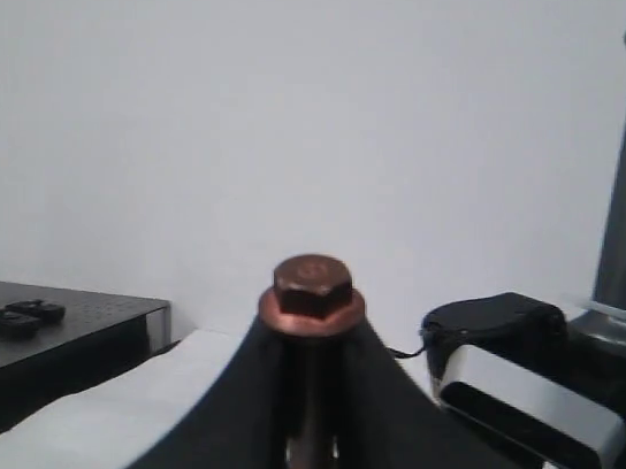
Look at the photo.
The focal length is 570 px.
Roughly how far is point x=5, y=106 from the copper bolt at pixel x=312, y=291 in the actual scene?
a: 76.6 cm b: 118.2 cm

b: 118.2 cm

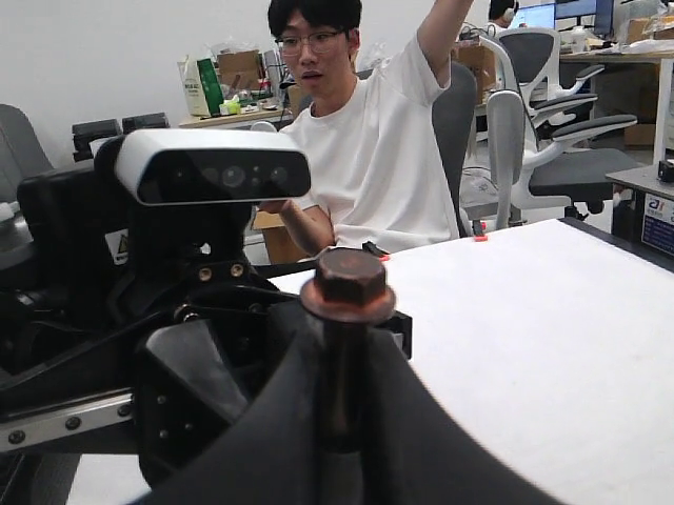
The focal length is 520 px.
Roughly how far is point x=594, y=199 from point x=635, y=65 in the actual scene?
a: 714.2 cm b: 401.0 cm c: 225.1 cm

c: 225.1 cm

